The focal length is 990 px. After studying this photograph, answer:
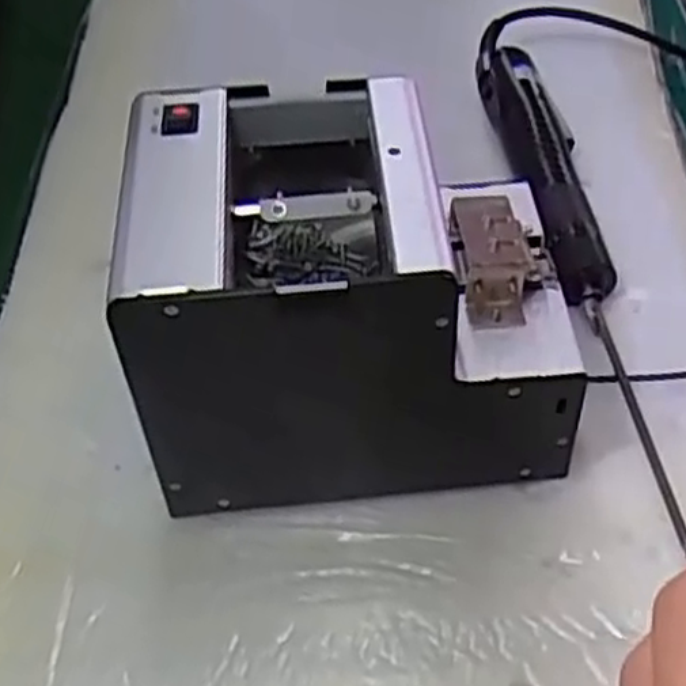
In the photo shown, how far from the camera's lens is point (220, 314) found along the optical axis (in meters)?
0.355

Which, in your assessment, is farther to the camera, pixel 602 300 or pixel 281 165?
pixel 602 300

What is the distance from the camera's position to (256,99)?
1.389 ft

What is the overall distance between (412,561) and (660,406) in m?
0.143

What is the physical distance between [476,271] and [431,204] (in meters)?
0.053

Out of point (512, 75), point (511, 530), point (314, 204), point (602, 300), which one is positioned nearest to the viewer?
point (314, 204)

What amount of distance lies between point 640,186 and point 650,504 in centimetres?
21.4

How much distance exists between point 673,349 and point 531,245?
3.93 inches

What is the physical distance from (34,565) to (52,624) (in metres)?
0.029

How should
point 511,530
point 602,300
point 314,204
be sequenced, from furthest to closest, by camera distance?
point 602,300 → point 511,530 → point 314,204

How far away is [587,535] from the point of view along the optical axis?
0.434 meters

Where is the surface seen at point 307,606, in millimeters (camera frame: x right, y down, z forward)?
(-15, 111, 425)

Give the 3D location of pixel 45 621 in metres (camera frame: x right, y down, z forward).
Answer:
(-0.124, 0.117, 0.431)

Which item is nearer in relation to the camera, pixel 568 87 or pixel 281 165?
pixel 281 165

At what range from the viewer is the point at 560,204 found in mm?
522

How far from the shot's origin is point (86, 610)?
432 mm

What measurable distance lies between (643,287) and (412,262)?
219 mm

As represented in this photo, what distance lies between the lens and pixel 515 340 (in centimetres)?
41.2

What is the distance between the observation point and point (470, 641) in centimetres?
40.7

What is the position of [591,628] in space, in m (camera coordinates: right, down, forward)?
(0.102, 0.117, 0.407)

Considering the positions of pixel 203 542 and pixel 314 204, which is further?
pixel 203 542

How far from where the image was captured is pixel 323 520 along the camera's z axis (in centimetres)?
44.8

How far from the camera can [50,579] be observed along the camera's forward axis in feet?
1.450
